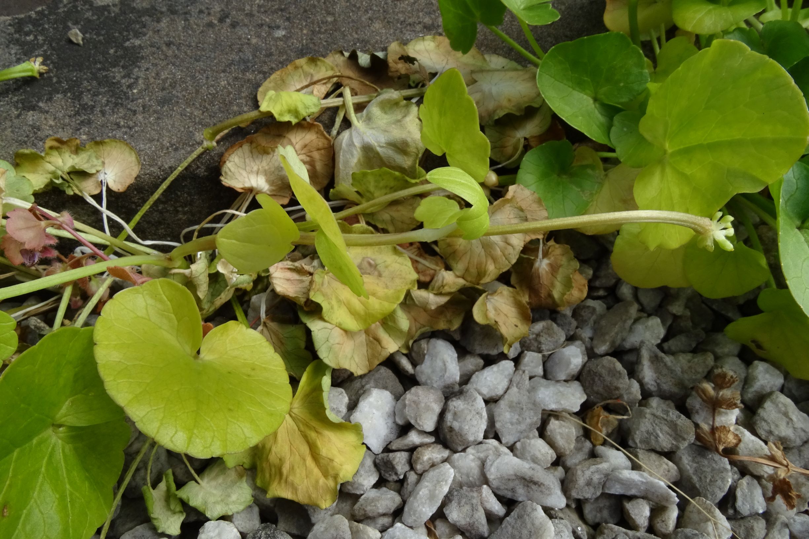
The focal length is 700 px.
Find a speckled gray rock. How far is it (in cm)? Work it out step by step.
Position in the image: (523, 482)
Edge pixels: (485, 465), (564, 498)
Span in pixels = sqrt((564 - 485)^2 + (498 - 465)^2) = 86 px
Real span: about 2.0 cm
Depth = focal length * real span / span in pixels = 700 * 2.0 / 86 = 16.3 cm
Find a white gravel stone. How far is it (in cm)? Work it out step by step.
Position in the image: (376, 418)
Edge pixels: (373, 387), (380, 451)
Span in pixels = sqrt((380 - 373)^2 + (451 - 387)^2) = 64 px
Real span: about 1.6 cm
Depth = focal length * real span / span in pixels = 700 * 1.6 / 64 = 17.5 cm
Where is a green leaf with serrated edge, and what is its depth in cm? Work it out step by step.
Position in the image: (186, 375)
Edge pixels: (102, 315), (273, 430)
Span in pixels = sqrt((273 - 102)^2 + (430 - 315)^2) = 206 px
Real span: about 4.1 cm
Depth = focal length * real span / span in pixels = 700 * 4.1 / 206 = 13.9 cm
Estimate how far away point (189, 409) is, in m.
0.14
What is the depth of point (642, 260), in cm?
18.5
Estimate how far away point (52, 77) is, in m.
0.20
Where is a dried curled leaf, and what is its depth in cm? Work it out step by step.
Position in the image: (357, 341)
Edge pixels: (314, 344), (406, 338)
Span in pixels = sqrt((406 - 314)^2 + (344 - 338)^2) = 92 px
Real span: about 2.3 cm
Depth = focal length * real span / span in pixels = 700 * 2.3 / 92 = 17.5 cm
